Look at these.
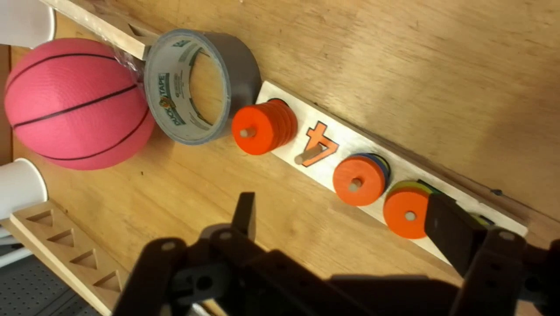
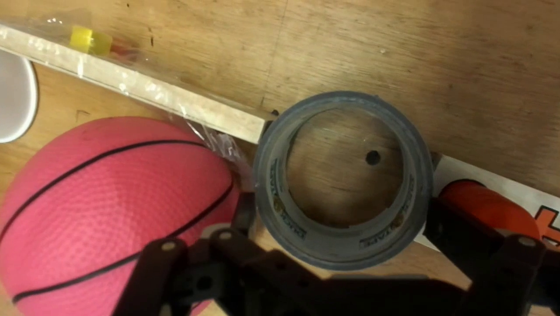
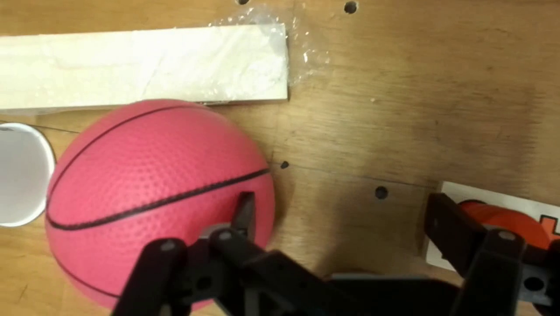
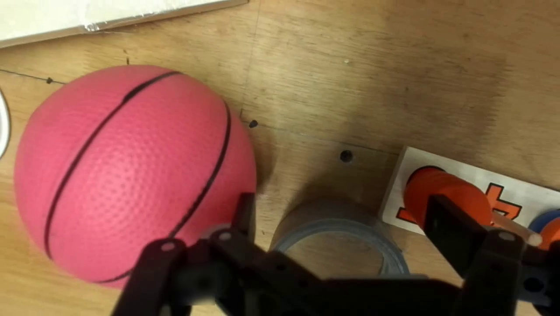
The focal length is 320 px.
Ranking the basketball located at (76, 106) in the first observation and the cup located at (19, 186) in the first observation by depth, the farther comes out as the cup.
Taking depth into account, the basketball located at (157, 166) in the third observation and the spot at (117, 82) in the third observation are 11.9 centimetres apart.
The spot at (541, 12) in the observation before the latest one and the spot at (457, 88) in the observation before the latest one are 6.8 centimetres apart.
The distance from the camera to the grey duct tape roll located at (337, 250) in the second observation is 17.7 centimetres.
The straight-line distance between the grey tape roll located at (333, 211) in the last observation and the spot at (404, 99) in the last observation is 8.9 centimetres.
